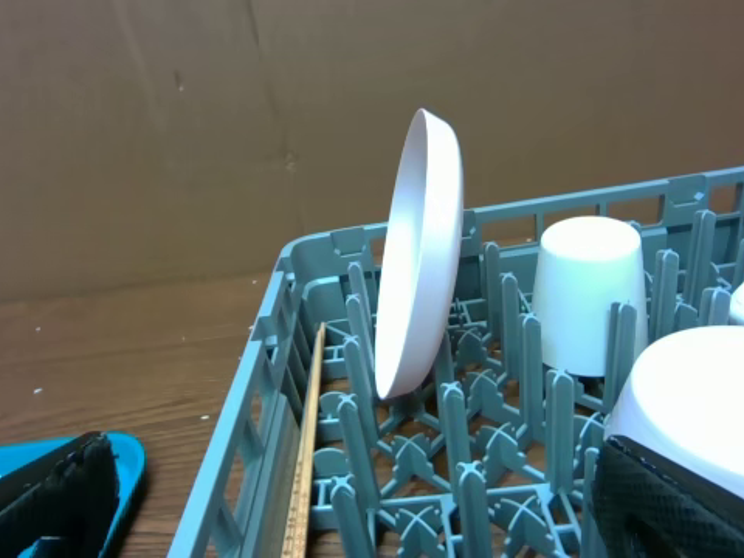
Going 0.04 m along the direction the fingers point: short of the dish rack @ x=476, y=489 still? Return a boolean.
True
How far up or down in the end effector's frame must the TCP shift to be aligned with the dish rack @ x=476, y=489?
0.100 m down
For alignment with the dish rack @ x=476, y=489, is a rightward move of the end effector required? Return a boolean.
True
